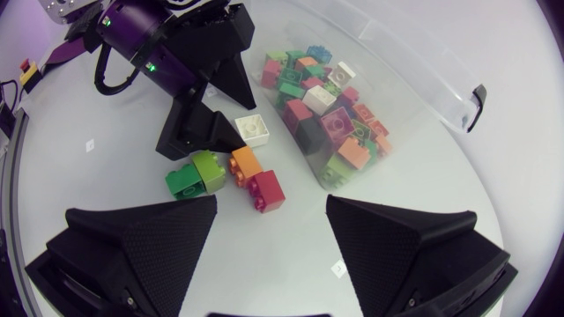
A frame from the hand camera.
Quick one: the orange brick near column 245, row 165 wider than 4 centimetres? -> no
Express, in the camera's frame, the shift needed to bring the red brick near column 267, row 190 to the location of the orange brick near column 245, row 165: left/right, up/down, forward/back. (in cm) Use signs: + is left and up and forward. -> [+2, +2, +1]
